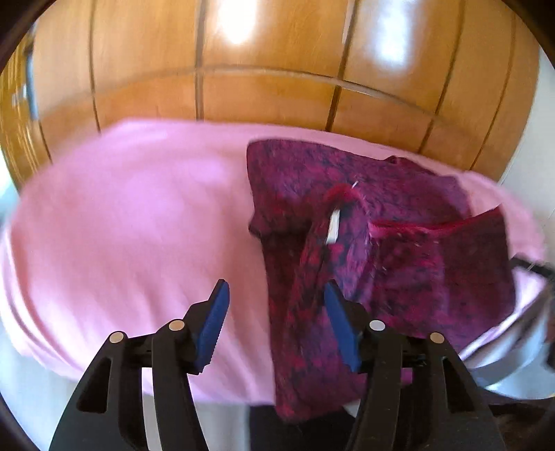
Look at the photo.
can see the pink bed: YES.
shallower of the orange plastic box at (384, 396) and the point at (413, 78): No orange plastic box in view.
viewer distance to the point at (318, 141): 436 millimetres.
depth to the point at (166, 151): 338 millimetres.
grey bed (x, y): No grey bed in view.
